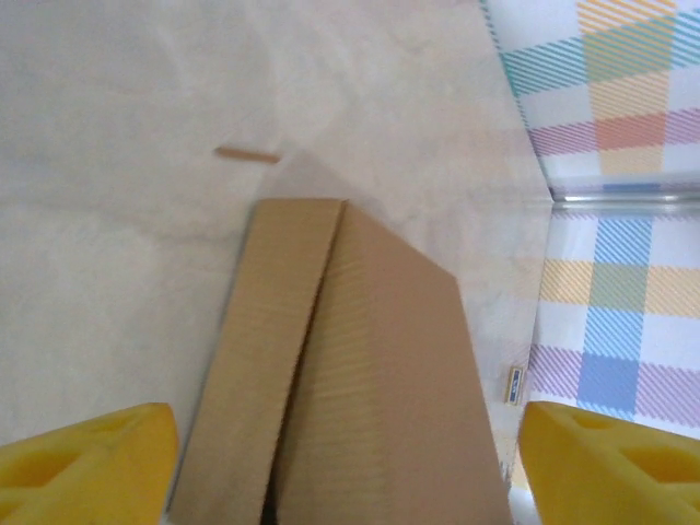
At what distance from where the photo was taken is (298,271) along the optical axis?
0.182 metres

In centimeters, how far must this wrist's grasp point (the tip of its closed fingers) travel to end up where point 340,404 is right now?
7.1

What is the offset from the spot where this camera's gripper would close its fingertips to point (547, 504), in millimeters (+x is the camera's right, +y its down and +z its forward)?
(39, 12, -10)

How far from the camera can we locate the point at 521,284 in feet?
2.201

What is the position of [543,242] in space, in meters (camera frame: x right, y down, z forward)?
(0.362, -0.039, 0.778)

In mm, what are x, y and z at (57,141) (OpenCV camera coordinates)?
(-96, -41, 142)

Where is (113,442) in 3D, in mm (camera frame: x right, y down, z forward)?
(-39, 30, 72)

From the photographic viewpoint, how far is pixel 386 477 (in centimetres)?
14.5

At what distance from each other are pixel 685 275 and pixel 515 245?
1.201 ft

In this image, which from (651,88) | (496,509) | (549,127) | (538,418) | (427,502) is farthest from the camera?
(549,127)

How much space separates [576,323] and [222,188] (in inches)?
31.59

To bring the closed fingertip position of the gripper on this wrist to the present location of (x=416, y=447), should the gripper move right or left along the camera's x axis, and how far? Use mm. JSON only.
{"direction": "right", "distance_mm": 28}

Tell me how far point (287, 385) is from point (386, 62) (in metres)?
0.241

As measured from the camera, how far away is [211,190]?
0.637 feet

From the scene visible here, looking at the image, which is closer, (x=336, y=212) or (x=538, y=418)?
(x=538, y=418)

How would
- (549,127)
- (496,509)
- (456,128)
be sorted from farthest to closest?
(549,127)
(456,128)
(496,509)

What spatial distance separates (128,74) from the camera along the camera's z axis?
0.159 meters

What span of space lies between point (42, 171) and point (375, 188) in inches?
8.14

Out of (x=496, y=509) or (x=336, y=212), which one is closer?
(x=336, y=212)

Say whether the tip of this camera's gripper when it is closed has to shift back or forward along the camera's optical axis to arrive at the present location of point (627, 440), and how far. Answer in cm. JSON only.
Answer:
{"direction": "back", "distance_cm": 2.1}

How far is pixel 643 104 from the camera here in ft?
1.892

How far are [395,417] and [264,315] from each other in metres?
0.069

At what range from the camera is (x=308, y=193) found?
9.78 inches

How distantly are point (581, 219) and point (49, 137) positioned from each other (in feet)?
3.026

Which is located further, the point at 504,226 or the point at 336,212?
the point at 504,226

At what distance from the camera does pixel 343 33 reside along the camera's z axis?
0.863ft

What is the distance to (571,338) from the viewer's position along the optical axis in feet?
2.645
